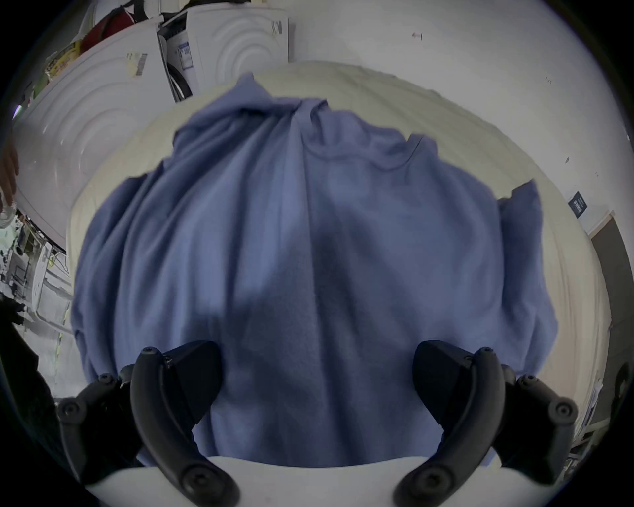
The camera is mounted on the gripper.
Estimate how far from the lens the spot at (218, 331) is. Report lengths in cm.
8.3 centimetres.
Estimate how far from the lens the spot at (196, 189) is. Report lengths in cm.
10.8 centimetres.
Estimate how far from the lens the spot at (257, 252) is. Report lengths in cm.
9.7 centimetres.
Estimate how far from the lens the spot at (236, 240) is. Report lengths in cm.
9.6 centimetres.
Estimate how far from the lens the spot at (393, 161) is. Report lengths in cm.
12.9 centimetres.
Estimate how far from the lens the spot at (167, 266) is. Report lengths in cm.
9.1 centimetres.
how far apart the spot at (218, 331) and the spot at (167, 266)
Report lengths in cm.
5.2 centimetres.
